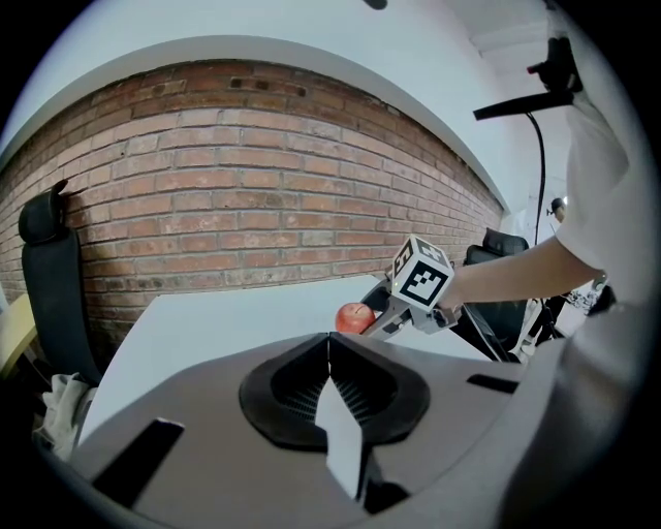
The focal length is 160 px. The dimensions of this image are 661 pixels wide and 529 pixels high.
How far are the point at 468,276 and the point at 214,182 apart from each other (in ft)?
1.97

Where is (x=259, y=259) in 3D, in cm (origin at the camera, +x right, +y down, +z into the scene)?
(-21.6, -0.7, 46.9)

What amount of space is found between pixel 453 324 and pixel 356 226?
444mm

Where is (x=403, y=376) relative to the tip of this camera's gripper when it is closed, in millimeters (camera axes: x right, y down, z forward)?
(25, -3, -54)

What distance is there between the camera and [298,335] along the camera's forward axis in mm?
333

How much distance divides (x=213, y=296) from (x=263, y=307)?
0.18 meters

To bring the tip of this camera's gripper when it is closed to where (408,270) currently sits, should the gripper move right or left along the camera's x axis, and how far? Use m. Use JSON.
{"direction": "right", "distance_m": 0.093}

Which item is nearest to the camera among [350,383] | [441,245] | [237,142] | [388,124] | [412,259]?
[350,383]

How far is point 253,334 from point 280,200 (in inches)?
14.42

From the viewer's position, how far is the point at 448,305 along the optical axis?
0.21m

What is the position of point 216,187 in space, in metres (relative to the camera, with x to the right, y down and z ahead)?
(-0.306, -0.204, 0.349)

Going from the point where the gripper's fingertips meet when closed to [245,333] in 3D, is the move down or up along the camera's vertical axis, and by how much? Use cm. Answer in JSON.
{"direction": "down", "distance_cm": 10.9}

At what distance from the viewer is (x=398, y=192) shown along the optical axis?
59.9 centimetres

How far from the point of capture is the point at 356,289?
55.3 cm

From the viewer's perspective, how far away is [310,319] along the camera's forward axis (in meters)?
0.39

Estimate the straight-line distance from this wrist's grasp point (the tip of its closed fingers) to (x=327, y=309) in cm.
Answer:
33.5

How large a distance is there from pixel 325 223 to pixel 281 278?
0.789 ft

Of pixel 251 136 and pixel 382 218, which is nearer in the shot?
pixel 251 136

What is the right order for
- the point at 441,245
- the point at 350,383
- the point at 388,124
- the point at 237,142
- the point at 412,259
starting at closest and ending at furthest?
1. the point at 350,383
2. the point at 412,259
3. the point at 237,142
4. the point at 388,124
5. the point at 441,245

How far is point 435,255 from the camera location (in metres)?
0.19

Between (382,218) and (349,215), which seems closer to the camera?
(349,215)

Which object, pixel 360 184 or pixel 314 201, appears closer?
pixel 314 201

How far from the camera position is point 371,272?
68.2cm

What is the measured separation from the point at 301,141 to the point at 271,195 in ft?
0.62

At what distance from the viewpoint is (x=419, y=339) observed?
332 mm

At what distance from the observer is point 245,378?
0.06 metres

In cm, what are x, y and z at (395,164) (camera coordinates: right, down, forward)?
(27.1, -39.6, 54.6)
